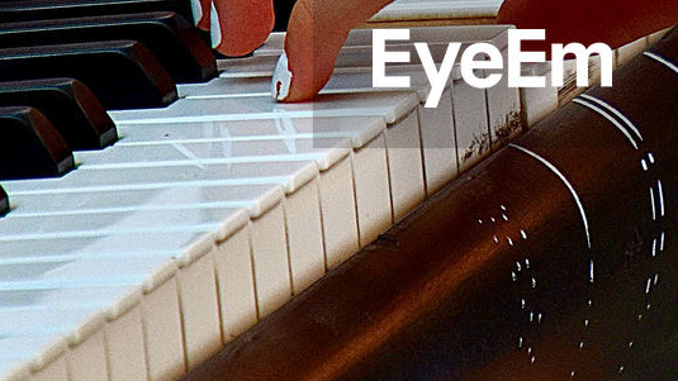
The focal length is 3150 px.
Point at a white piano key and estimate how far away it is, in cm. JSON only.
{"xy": [270, 251], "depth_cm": 56.9}
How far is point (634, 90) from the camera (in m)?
0.643
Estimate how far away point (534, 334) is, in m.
0.606
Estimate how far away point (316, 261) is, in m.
0.578
